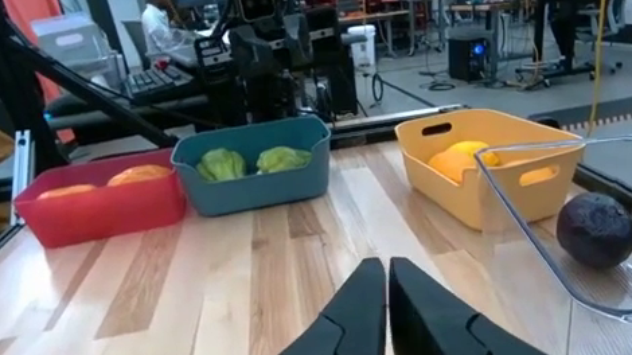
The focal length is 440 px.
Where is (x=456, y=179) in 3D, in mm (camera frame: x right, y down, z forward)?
(157, 3, 483)

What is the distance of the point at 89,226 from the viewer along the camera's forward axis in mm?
546

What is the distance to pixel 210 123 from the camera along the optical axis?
1.032 meters

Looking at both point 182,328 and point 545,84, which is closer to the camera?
point 182,328

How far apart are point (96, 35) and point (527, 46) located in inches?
196.29

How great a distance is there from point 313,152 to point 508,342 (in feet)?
1.615

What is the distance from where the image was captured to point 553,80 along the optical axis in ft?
15.151

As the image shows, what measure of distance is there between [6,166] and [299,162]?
35.37 inches

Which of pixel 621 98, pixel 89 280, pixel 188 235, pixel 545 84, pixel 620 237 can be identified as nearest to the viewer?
pixel 620 237

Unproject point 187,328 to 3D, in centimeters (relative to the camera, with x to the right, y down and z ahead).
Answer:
(-10.8, 12.8, 36.9)

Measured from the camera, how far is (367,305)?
7.6 centimetres

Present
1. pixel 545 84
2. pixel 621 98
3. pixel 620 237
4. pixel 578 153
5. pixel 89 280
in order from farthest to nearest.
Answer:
1. pixel 545 84
2. pixel 621 98
3. pixel 89 280
4. pixel 578 153
5. pixel 620 237

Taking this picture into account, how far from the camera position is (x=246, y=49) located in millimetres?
539

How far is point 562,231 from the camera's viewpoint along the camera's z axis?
0.362 m

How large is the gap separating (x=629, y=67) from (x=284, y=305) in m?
5.810

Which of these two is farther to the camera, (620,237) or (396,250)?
(396,250)

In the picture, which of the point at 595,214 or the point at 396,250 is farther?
the point at 396,250

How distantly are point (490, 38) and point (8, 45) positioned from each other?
4.995m

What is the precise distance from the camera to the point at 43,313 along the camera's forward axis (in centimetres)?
41.9

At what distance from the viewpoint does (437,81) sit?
5.151 meters

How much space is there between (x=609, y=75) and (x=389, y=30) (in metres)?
2.566

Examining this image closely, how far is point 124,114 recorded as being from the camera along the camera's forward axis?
700 millimetres

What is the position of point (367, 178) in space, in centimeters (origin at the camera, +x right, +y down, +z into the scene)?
(7.5, 0.2, 62.9)
